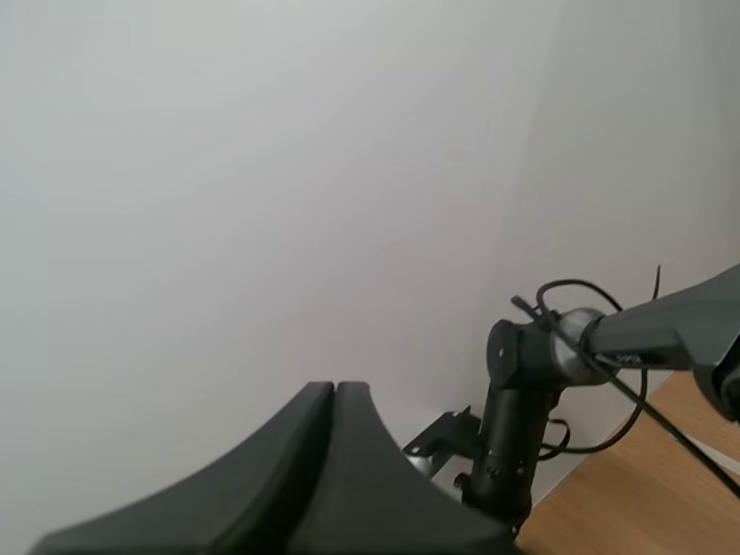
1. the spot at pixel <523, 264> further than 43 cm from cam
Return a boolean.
true
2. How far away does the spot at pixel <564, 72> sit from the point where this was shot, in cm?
51.4 cm
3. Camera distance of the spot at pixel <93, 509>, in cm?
47.2 cm
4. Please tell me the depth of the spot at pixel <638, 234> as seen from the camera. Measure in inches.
22.8 in
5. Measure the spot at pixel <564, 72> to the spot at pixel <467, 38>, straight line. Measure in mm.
114 mm
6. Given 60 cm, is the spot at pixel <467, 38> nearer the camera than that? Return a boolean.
true
